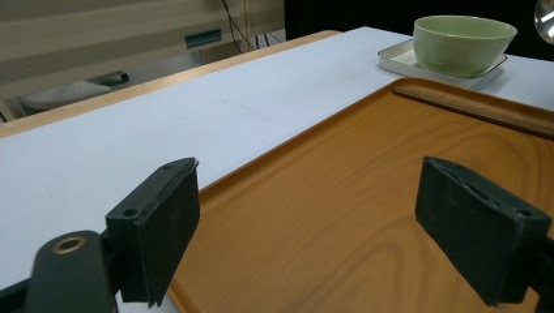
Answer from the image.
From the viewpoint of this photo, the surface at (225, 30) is 152.3 cm away.
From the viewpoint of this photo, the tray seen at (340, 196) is 22.1 cm away.
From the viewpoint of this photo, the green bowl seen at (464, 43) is 34.0 cm away.
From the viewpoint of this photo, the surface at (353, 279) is 16.7 cm away.
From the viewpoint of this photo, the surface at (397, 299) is 15.7 cm away.
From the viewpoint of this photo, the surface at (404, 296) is 15.8 cm away.
